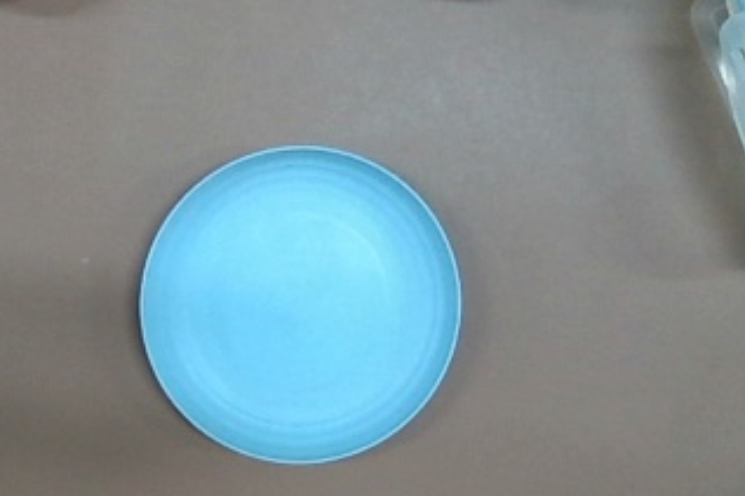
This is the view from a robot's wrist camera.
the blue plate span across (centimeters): 20
